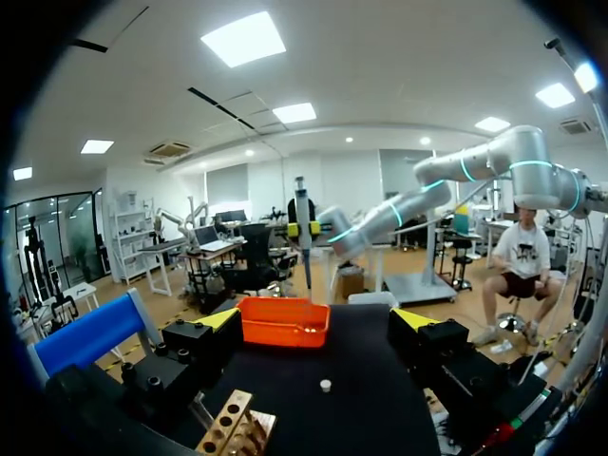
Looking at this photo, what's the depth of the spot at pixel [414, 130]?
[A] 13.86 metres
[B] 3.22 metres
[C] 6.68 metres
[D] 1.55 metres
B

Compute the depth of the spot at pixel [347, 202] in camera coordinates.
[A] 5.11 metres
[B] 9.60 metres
A

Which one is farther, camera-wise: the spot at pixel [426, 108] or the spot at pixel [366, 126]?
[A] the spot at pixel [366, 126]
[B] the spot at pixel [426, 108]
A

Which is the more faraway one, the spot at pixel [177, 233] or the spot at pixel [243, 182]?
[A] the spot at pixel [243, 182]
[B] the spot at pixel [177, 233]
A

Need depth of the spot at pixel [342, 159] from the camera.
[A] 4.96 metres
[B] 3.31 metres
A

